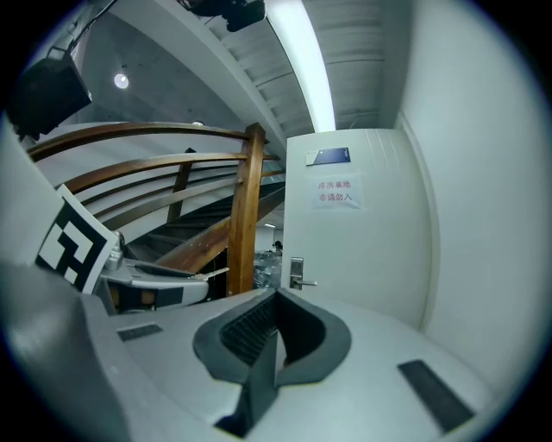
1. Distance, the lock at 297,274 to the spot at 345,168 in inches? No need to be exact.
approximately 27 in
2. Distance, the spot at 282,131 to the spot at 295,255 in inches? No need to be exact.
approximately 56 in
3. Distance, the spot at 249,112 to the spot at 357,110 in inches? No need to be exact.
approximately 42 in
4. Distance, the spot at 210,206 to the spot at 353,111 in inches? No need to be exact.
approximately 85 in
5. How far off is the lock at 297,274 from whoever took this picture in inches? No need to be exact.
approximately 27 in
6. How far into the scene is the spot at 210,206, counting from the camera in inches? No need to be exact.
approximately 73 in
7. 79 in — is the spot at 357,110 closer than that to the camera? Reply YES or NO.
YES
